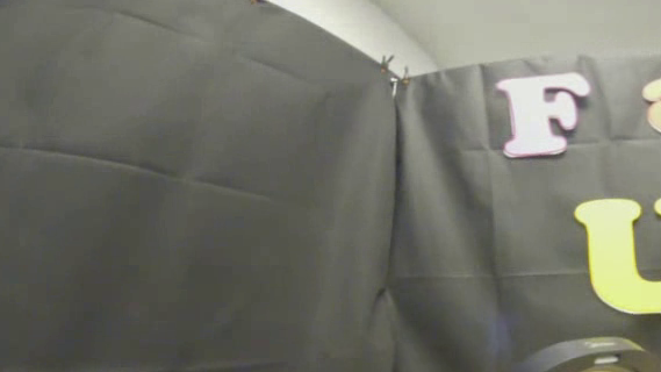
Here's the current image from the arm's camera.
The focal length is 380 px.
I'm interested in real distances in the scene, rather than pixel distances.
The estimated distance from pixel (660, 131) to pixel (624, 23) is 218.1cm.
Of pixel (223, 371) and pixel (459, 166), the one sitting further away is pixel (459, 166).
In this photo, of pixel (660, 131) and pixel (624, 23), the one closer to the camera is pixel (660, 131).
The estimated depth of pixel (194, 165) from the camera is 75.9cm.
